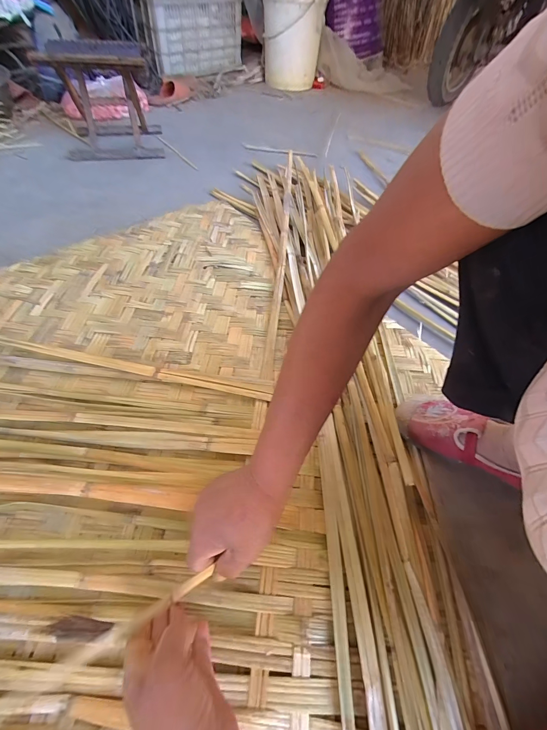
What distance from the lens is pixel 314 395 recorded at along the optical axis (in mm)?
283

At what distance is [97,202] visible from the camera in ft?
2.807

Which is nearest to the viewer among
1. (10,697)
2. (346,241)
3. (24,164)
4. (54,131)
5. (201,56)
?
(346,241)

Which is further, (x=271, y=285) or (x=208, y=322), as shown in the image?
(x=271, y=285)

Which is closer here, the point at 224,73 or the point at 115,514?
the point at 115,514

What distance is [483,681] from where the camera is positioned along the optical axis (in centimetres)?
32.4

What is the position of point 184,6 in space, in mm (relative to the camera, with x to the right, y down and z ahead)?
(-361, -1457, 1297)

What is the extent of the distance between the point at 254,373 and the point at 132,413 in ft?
0.661

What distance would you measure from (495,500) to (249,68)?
6.827ft

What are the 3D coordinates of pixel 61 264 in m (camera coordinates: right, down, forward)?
(-0.450, -0.214, 0.676)

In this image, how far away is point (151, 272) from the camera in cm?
70.2

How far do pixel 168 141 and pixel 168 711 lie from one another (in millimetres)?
1388

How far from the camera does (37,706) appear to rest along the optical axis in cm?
29.2

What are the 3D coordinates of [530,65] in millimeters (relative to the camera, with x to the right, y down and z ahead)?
(116, -135, 144)

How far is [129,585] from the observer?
1.117 ft

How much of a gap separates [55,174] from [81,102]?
264mm

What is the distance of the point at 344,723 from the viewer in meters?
0.296

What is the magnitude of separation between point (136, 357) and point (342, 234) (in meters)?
0.548

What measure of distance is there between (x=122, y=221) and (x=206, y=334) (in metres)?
0.492

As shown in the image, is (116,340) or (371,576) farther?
(116,340)

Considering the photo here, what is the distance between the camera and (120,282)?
670mm

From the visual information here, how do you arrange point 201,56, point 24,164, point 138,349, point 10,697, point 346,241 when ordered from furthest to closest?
1. point 201,56
2. point 24,164
3. point 138,349
4. point 10,697
5. point 346,241

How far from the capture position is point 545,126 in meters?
0.142
